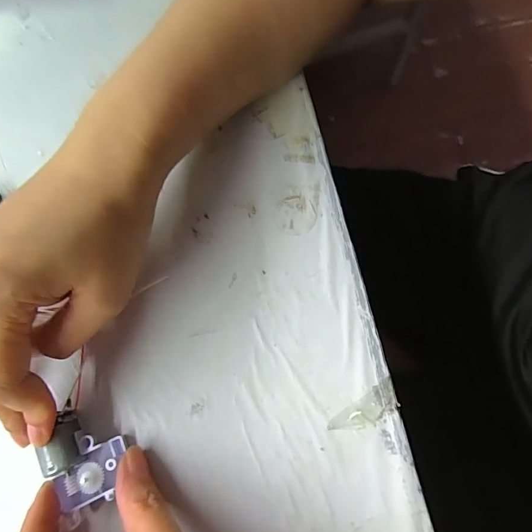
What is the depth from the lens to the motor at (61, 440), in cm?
19.2
